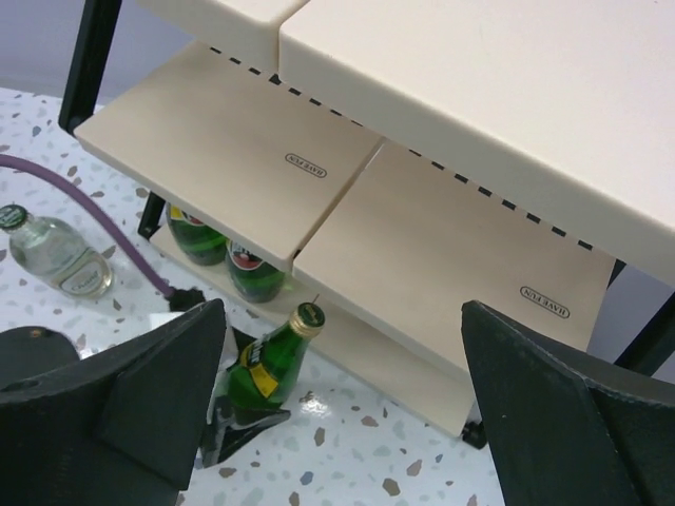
The green bottle near (x=261, y=380) lies roughly 24.2 centimetres from the fingertips.
The sideways correction needed to align the end effector with the gold cap near (x=308, y=318) is 2.8 centimetres left.
The approach-axis offset between the TCP and the gold cap near (x=308, y=318) is 9.3 centimetres.
